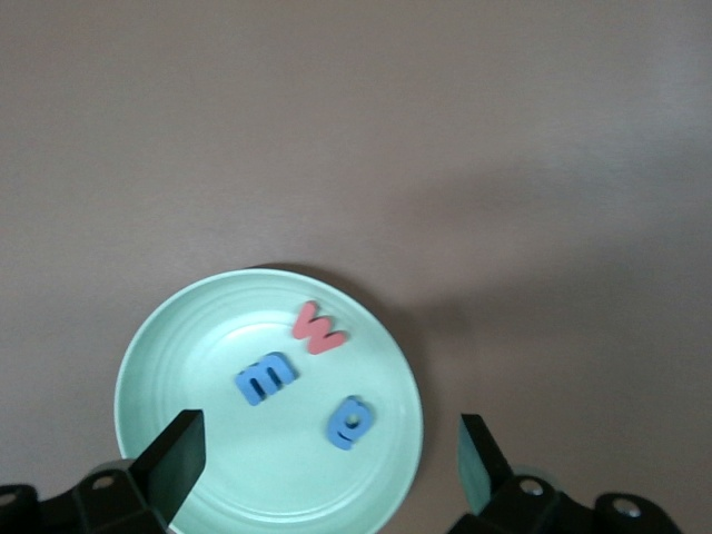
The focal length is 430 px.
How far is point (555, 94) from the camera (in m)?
0.266
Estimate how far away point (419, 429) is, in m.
0.265
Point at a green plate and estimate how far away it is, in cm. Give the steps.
Location: (275, 475)
Endpoints: (115, 401), (418, 401)
Apparent span = 418 - 115 = 303 px
Real span ≈ 19.8 cm
Depth = focal length × real span / apparent span = 430 × 19.8 / 303 = 28.1 cm
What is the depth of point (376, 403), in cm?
28.7
